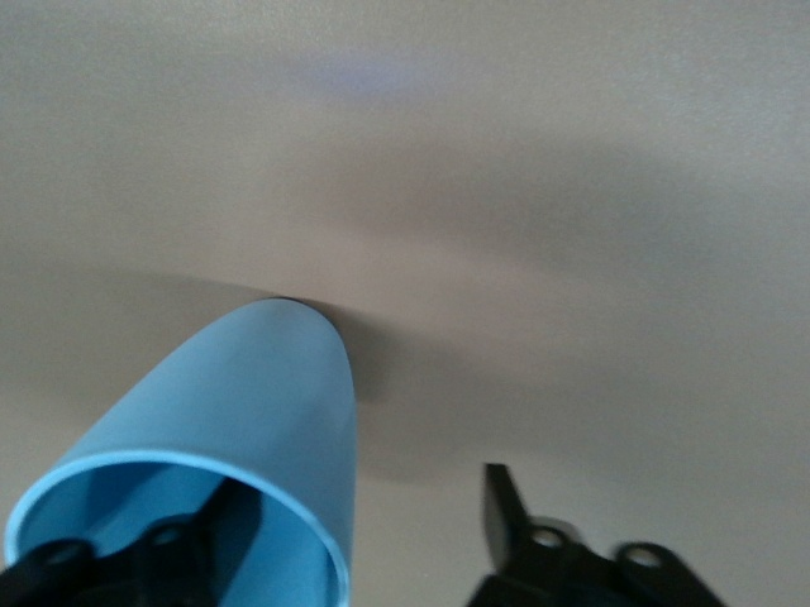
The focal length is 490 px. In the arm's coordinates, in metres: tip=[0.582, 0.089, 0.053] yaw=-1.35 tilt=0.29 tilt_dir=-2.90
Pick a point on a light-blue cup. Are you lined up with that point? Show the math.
Light-blue cup: pixel (248, 404)
Spot straight below the gripper: (381, 391)
Error right in the picture ≈ -0.028 m
Error up in the picture ≈ 0.051 m (measured parallel to the ground, though from here the point appears below the landing spot)
Picture right, in the arm's axes = (cos(yaw), sin(yaw)) = (cos(-1.35), sin(-1.35)) = (0.219, -0.976)
Picture up, in the arm's axes = (-sin(yaw), cos(yaw)) = (0.976, 0.219)
Move = error right × picture right + error up × picture up = -0.028 × (0.219, -0.976) + 0.051 × (0.976, 0.219) = (0.044, 0.038) m
Target = tip + move = (0.582, 0.089) + (0.044, 0.038) = (0.626, 0.127) m
Length of the move = √(0.044² + 0.038²) = 0.058 m
Lined up (within 0.02 m)? 0.058 ≥ 0.02, so no
